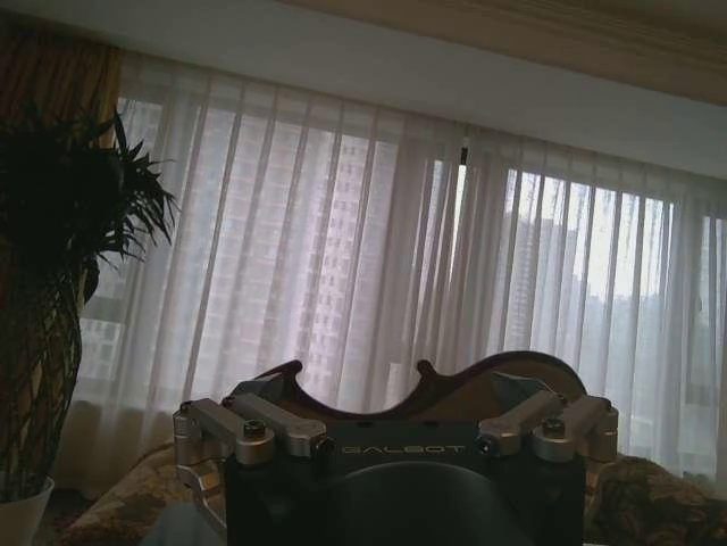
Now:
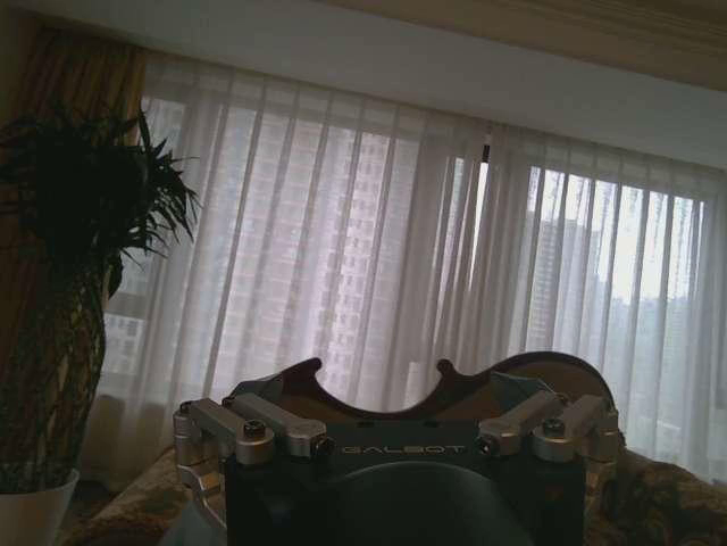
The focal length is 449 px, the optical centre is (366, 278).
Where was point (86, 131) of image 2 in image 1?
[60, 133]
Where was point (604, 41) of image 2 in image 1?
[577, 48]
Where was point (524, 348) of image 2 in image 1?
[502, 348]
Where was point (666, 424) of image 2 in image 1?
[639, 420]
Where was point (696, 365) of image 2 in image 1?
[668, 362]
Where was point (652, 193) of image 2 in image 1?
[624, 195]
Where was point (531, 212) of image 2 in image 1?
[508, 213]
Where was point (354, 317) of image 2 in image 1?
[336, 318]
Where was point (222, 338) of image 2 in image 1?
[201, 341]
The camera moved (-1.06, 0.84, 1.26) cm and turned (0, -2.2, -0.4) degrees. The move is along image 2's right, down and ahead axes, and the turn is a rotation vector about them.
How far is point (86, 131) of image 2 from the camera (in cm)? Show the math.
Same point in image 1: (60, 133)
Lens distortion: small
With the camera's turn undone = (60, 133) rotated by (0, 2.2, 0.4) degrees = (86, 135)
Disparity in y = 135 - 131 = 4 px, too small to triangulate
Estimated depth ~ 163.0 cm
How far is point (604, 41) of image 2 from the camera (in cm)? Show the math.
Same point in image 1: (577, 48)
Lens distortion: small
With the camera's turn undone = (577, 48) rotated by (0, 2.2, 0.4) degrees = (600, 45)
Disparity in x = 600 - 604 = -4 px, too small to triangulate
Estimated depth ~ 177.3 cm
